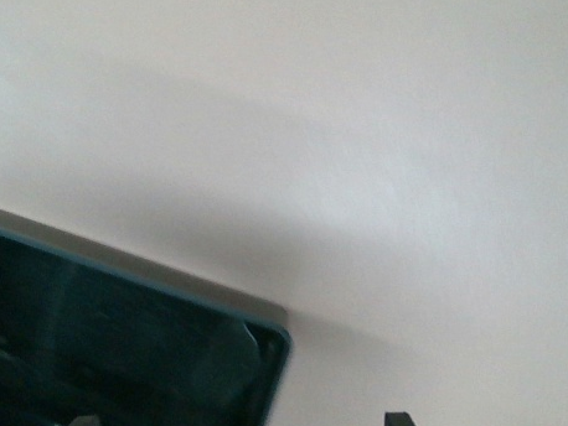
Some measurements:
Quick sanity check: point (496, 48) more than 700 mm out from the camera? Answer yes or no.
No
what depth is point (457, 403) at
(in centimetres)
About 38.9 cm
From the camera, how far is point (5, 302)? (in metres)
About 0.424 m
